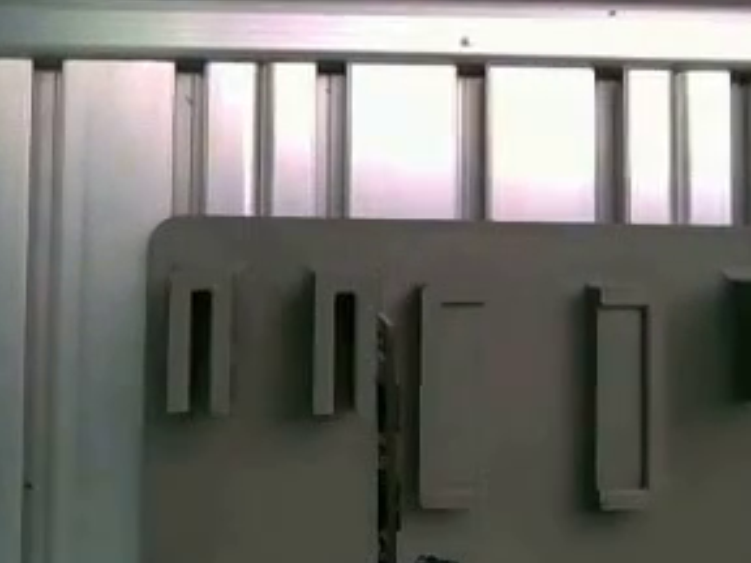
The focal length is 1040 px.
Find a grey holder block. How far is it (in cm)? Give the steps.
Position in the image: (199, 295)
Opposite edges: (197, 410), (200, 274)
Apparent span = √((200 − 197)² + (410 − 274)²) = 136 px
True span ≈ 3.6 cm
Distance from the camera = focal length × true span ÷ apparent span = 1040 × 3.6 ÷ 136 = 27.5 cm
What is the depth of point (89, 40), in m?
0.286
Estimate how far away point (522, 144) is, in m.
0.290
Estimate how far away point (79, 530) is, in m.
0.279
